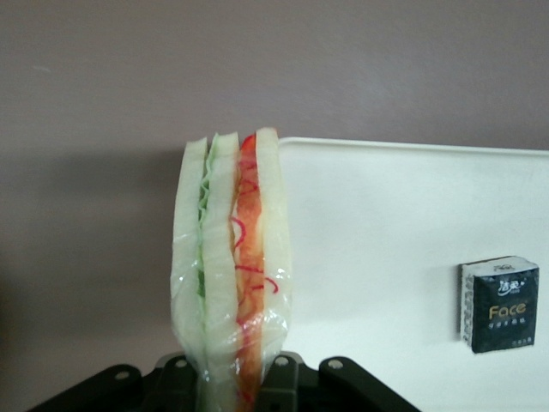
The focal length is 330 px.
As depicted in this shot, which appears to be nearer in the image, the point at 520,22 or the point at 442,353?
the point at 520,22

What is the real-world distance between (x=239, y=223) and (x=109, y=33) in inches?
7.59

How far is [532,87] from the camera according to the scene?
0.851 ft

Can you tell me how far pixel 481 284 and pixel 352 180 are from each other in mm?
132

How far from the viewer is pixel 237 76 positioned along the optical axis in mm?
241

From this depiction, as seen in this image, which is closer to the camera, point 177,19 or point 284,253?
point 284,253

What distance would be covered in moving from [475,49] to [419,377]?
0.915 feet

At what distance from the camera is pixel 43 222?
0.252 metres

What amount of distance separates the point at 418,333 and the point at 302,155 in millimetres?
189

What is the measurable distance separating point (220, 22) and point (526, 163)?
0.264m

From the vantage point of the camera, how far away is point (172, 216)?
0.848ft

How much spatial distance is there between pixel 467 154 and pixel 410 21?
11.2 centimetres

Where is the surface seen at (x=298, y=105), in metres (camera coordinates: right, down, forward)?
(0.016, -0.079, 0.248)

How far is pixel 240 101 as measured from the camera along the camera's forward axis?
0.802 ft

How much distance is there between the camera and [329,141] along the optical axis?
0.831 feet

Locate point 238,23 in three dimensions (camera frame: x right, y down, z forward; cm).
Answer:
(-2.7, -13.2, 23.3)

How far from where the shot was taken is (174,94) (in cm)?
24.0

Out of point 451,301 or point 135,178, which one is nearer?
point 135,178

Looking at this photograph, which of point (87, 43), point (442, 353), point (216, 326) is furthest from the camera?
point (442, 353)

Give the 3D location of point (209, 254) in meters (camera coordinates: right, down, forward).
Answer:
(-0.024, 0.016, 0.121)

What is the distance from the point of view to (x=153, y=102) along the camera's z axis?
240 millimetres

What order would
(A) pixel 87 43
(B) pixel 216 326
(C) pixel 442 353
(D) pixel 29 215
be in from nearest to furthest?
(B) pixel 216 326
(A) pixel 87 43
(D) pixel 29 215
(C) pixel 442 353

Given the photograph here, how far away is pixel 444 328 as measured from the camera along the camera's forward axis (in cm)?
29.6
